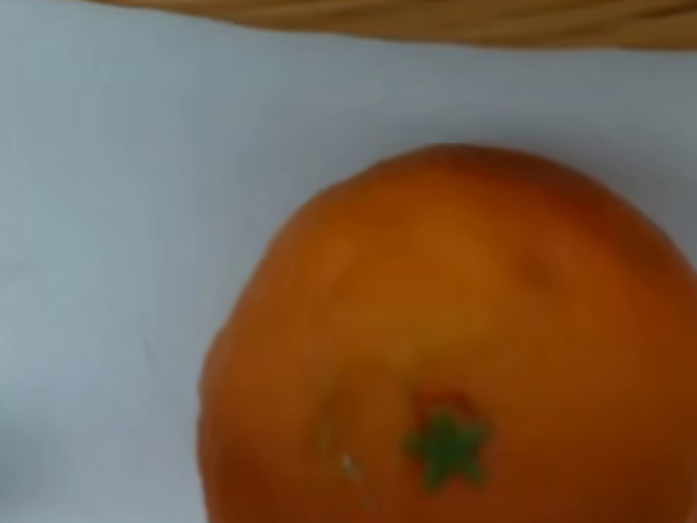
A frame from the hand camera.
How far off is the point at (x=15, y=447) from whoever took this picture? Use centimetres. 20.2
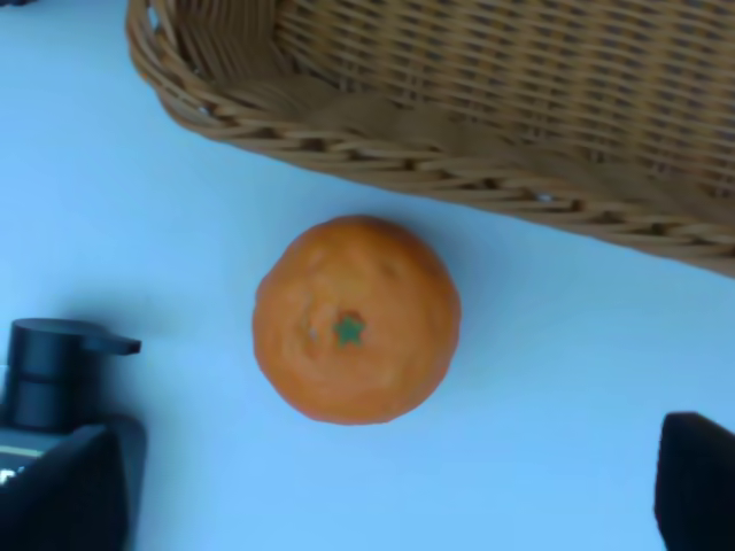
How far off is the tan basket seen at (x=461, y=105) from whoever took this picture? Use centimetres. 26.4
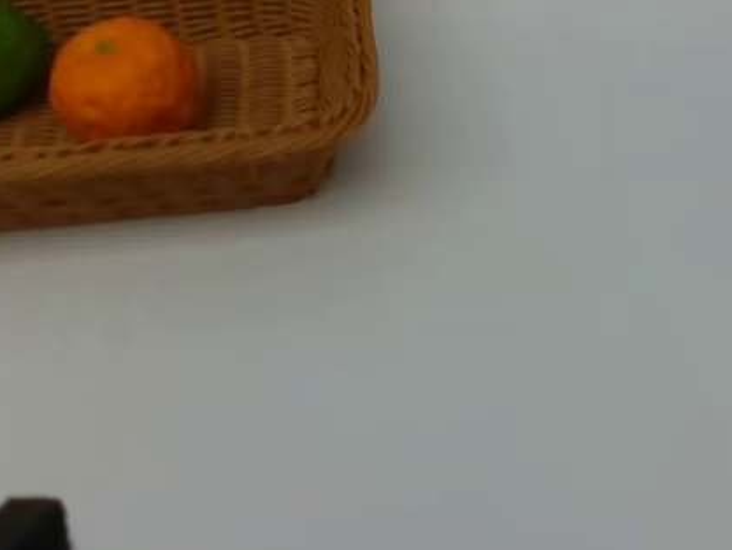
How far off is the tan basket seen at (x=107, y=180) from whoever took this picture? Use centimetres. 49.2
